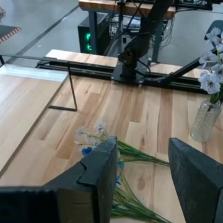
width (the filled vase at pixel (x=205, y=121)) (centimeters): 5.7
the filled vase at pixel (x=205, y=121) depth estimate (centimeters): 53.4
